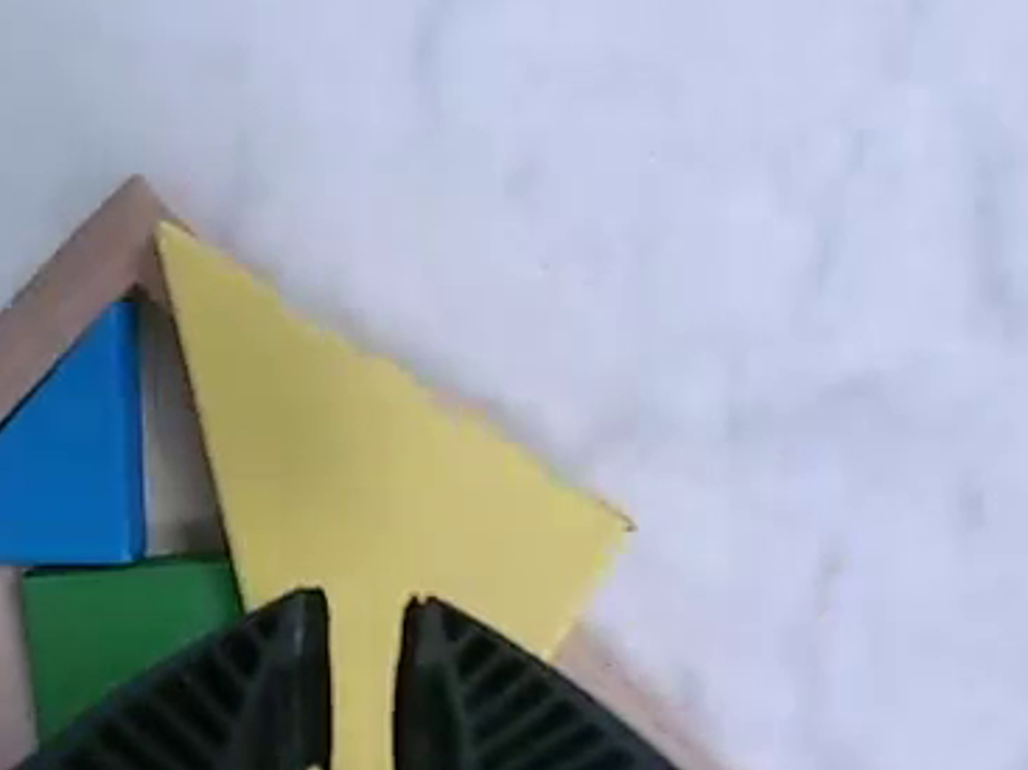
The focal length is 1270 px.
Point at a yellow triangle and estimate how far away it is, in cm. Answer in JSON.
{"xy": [371, 457], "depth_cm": 16.9}
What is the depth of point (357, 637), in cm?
17.1
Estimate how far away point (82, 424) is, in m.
0.175
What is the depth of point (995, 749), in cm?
17.1
